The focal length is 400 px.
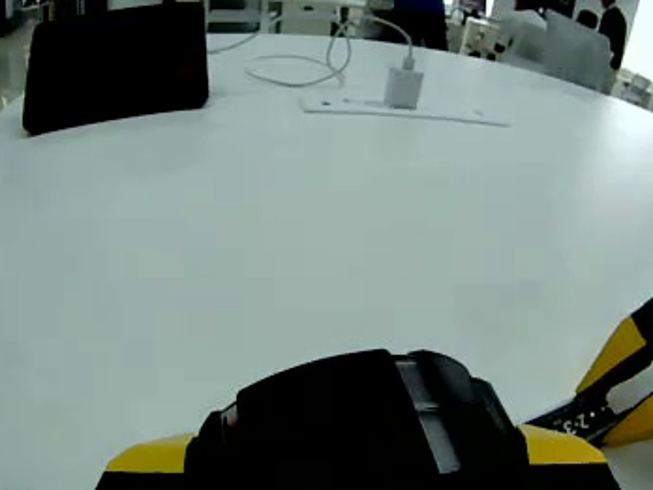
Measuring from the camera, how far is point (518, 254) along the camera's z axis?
0.869ft

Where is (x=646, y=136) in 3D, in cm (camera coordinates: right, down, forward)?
(80.7, -28.3, 74.9)

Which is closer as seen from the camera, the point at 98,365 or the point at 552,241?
the point at 98,365

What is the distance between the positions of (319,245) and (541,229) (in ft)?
0.611

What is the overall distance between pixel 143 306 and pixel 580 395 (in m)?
0.230

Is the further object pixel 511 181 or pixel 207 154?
pixel 511 181

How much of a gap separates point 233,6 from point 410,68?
104.96 inches

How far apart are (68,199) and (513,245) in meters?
0.341

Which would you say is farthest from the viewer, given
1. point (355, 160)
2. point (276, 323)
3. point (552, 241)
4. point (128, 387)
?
point (355, 160)

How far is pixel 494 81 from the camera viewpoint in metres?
0.795

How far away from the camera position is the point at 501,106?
2.012 ft

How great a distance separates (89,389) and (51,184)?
0.210m

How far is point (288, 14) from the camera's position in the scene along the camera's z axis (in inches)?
110.68

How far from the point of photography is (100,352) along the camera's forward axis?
168 millimetres

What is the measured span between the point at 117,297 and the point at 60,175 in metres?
0.174

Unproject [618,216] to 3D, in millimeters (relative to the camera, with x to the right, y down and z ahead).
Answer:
(306, -30, 339)

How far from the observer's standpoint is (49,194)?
26.6 centimetres

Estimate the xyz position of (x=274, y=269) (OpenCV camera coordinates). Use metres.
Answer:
(-0.030, 0.014, 0.229)

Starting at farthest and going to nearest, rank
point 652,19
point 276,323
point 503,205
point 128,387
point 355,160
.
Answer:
point 652,19 > point 355,160 > point 503,205 > point 276,323 > point 128,387

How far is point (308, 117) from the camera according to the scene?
0.429m

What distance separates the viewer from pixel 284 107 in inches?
17.61

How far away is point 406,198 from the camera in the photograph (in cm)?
30.9
